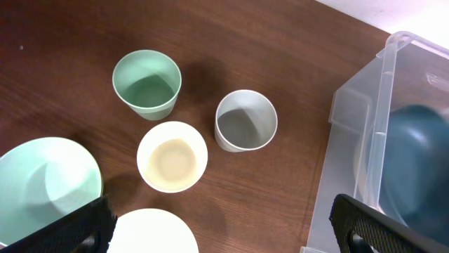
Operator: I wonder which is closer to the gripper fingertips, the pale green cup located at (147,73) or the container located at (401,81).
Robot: The pale green cup
